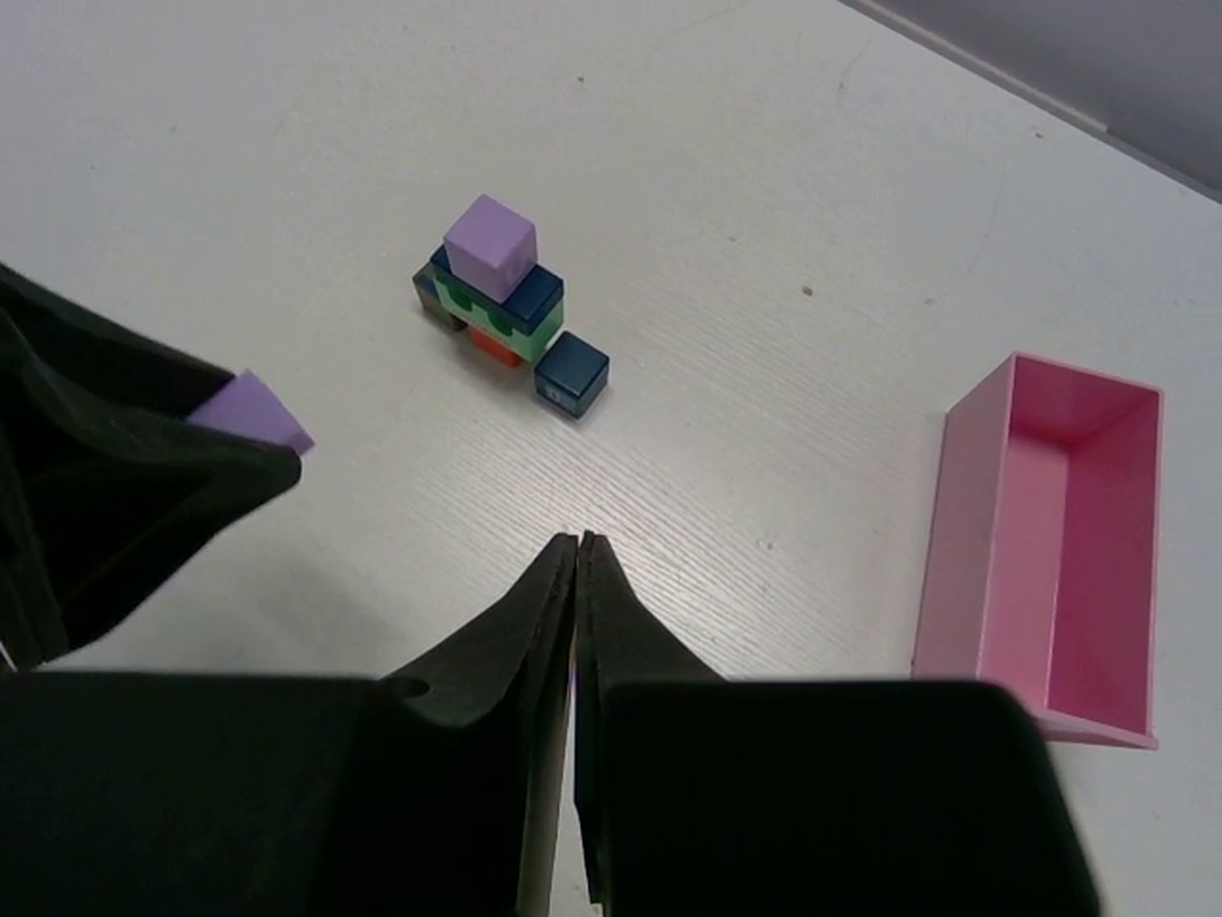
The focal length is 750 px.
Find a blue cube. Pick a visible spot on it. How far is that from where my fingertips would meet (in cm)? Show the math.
Where the fingertips would meet: at (579, 553), depth ≈ 14.9 cm
Blue cube: at (569, 377), depth ≈ 39.1 cm
Ahead = object depth − fingertip depth = 39.1 − 14.9 = 24.2 cm
Right of the fingertips ≈ -1.5 cm
Down from the fingertips ≈ -6.5 cm
Distance = √(ahead² + right² + down²) = √(24.2² + (-1.5)² + (-6.5)²) = 25.1 cm
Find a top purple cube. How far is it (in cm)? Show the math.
Position in the image: (489, 243)
Edges: (455, 225), (528, 270)
Apparent size = √((528 − 455)² + (270 − 225)²) = 86 px
Physical size ≈ 3.8 cm
Distance from the camera = focal length × physical size ÷ apparent size = 750 × 3.8 ÷ 86 = 33.1 cm
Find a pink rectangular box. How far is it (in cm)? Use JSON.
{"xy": [1037, 602], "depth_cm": 38.8}
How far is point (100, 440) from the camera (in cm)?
15.1
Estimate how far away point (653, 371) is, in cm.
42.5
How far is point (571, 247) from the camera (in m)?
0.449
